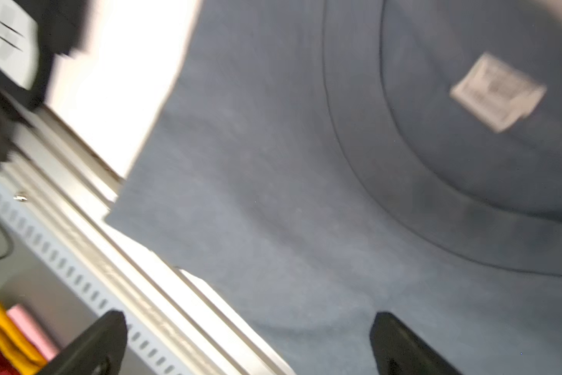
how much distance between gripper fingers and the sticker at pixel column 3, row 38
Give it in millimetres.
approximately 228 mm

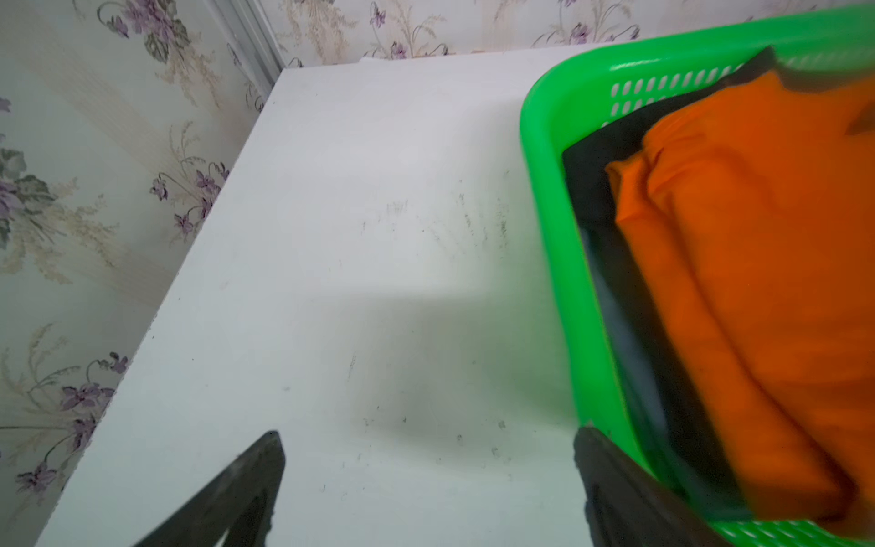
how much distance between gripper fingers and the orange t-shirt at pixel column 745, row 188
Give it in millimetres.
approximately 199 mm

